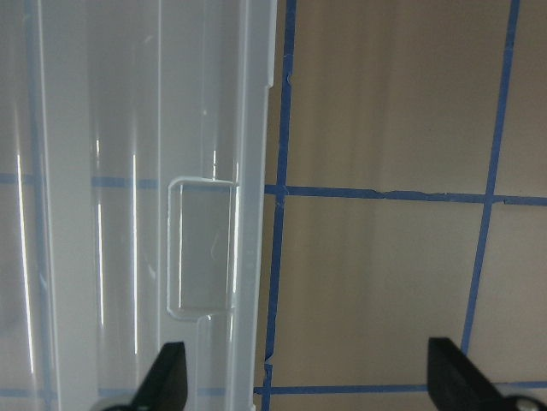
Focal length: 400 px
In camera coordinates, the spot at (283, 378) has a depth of 47.1 cm.
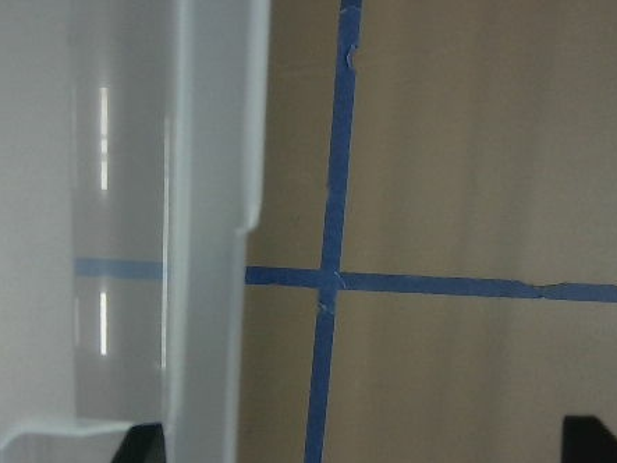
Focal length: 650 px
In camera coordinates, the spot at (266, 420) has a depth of 36.5 cm.
